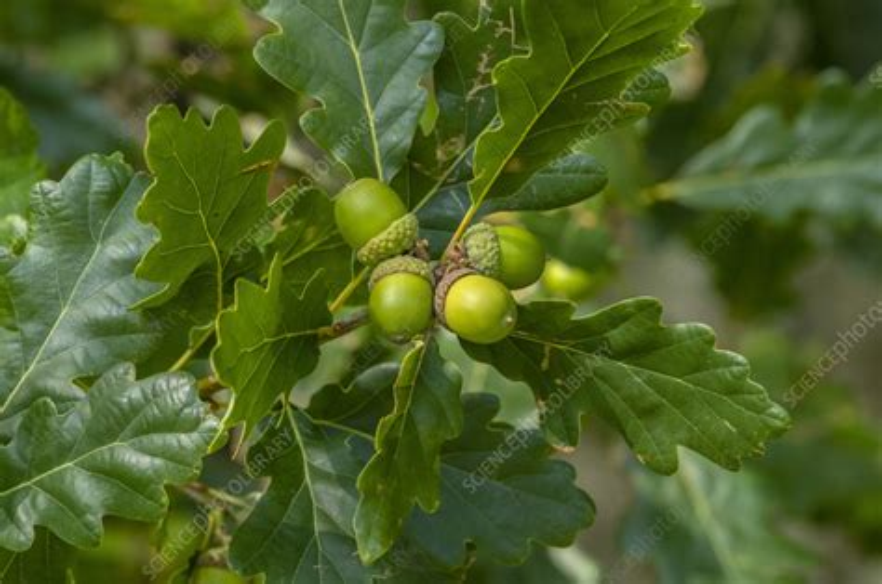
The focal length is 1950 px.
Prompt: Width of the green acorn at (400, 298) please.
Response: 0.015 m

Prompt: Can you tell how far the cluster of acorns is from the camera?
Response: 0.474 m

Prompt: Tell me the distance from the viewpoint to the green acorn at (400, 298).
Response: 0.465 m

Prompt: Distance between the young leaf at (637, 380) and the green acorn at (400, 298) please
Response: 0.066 m

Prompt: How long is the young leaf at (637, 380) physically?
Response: 0.081 m

